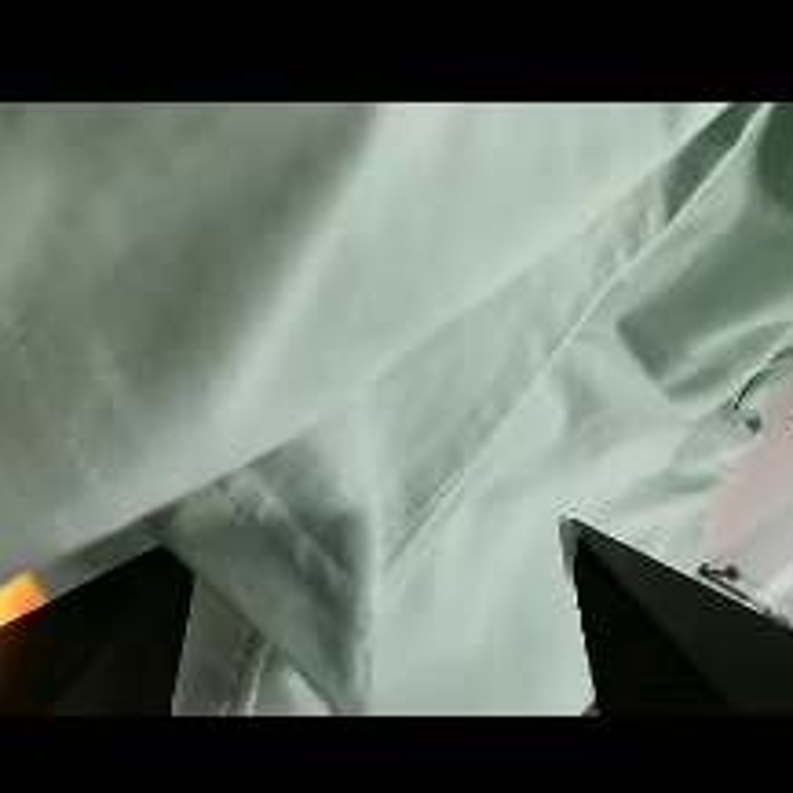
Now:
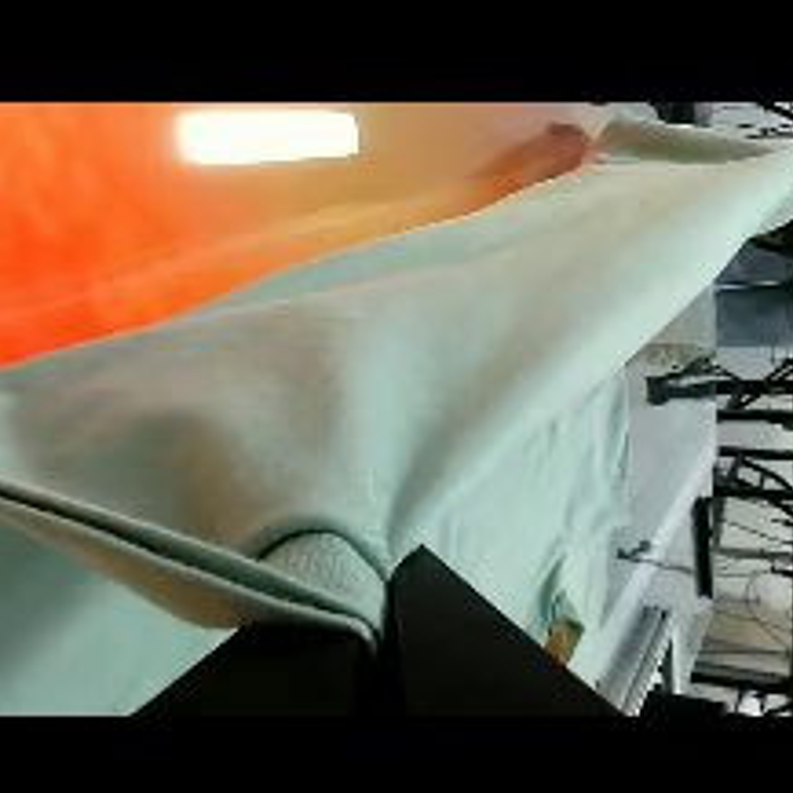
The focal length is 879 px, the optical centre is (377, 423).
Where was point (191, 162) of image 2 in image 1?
out of view
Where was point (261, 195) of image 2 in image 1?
out of view
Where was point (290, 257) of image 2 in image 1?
out of view
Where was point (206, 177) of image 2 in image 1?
out of view
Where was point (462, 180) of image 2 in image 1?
out of view
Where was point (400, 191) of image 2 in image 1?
out of view
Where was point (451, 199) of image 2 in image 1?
out of view
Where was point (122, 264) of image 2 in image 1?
out of view
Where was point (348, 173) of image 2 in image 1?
out of view
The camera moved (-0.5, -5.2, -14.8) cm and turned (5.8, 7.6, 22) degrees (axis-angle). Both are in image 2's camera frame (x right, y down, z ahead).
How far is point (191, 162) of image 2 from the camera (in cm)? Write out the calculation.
Same point in image 1: out of view, so can't triangulate
Depth by eye ≈ 28.7 cm
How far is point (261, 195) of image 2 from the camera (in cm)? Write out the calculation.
Same point in image 1: out of view, so can't triangulate
Depth by eye ≈ 31.8 cm
